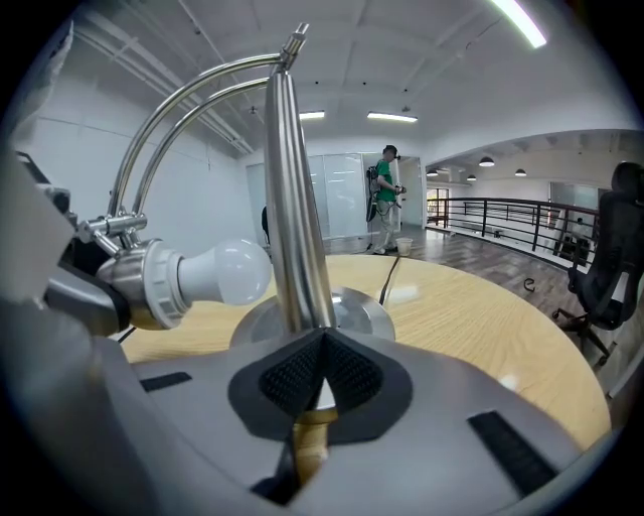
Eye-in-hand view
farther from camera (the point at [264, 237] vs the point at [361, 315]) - the point at [264, 237]
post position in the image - [292, 203]
